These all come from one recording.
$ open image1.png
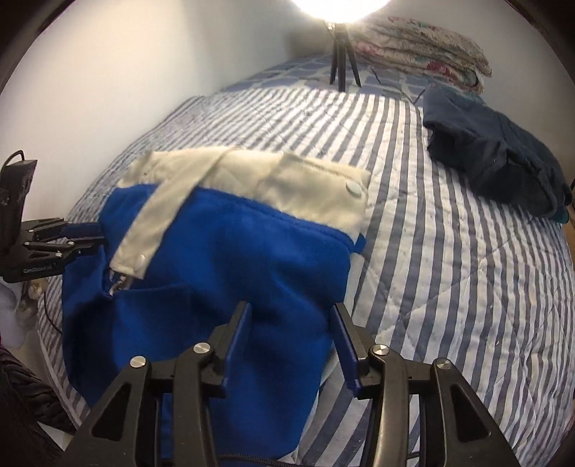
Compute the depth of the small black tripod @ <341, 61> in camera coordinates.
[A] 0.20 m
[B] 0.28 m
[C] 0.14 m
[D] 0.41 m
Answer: [D]
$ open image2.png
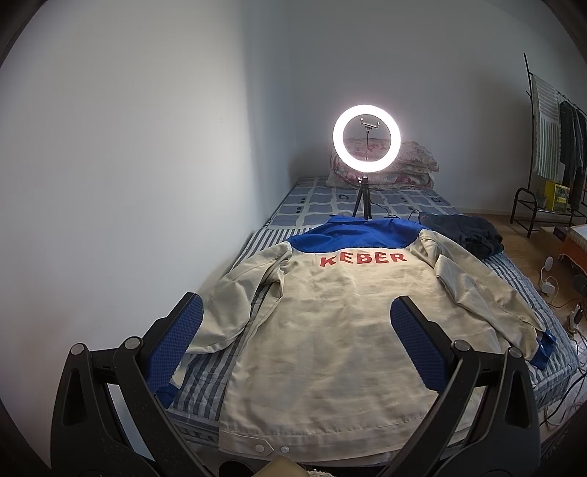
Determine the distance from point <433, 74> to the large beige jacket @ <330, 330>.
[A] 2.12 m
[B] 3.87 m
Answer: [A]
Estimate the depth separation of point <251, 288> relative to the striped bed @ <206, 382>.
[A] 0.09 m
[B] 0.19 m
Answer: [B]
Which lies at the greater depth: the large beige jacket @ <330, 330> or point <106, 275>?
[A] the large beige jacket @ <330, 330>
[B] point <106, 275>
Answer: [A]
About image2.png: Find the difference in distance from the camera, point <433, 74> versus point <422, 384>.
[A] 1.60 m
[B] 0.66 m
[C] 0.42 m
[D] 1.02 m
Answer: [D]
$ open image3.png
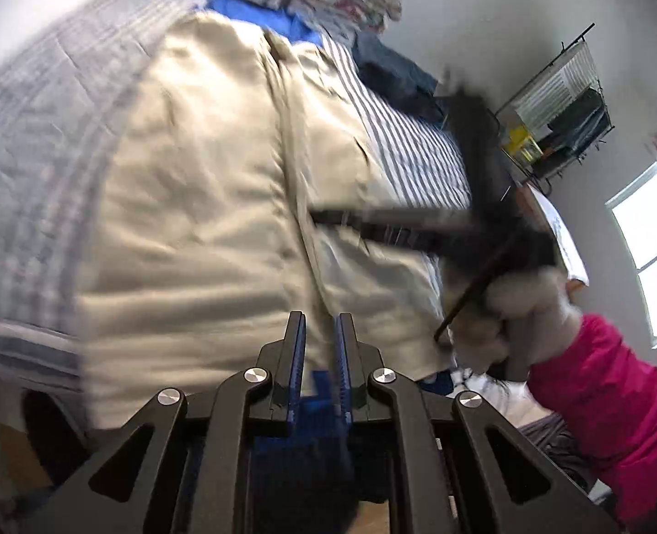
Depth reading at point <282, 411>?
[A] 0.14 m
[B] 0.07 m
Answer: [B]
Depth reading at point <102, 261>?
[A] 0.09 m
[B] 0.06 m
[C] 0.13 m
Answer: [C]
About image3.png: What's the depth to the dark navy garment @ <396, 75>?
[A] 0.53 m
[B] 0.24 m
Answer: [A]
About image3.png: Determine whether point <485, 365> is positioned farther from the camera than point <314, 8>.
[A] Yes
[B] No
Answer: [B]
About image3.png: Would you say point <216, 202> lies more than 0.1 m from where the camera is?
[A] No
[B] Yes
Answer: [B]
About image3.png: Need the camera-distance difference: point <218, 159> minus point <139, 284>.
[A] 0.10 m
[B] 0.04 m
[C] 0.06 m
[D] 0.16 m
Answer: [C]
